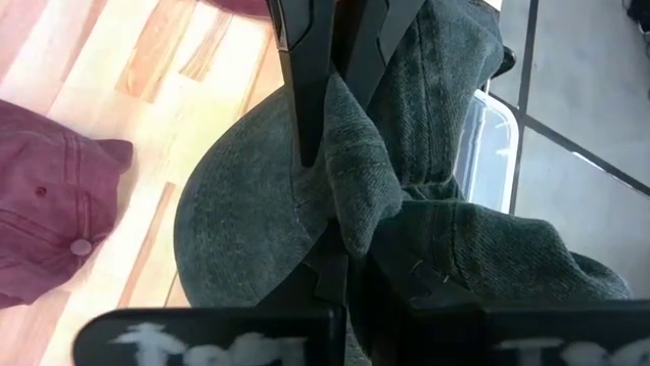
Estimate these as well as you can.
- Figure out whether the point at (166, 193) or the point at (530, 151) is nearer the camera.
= point at (166, 193)
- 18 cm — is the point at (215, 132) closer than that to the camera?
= No
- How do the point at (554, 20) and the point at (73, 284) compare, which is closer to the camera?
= point at (73, 284)
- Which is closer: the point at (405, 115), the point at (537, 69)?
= point at (405, 115)
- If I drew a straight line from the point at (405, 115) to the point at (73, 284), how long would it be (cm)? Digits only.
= 38.0
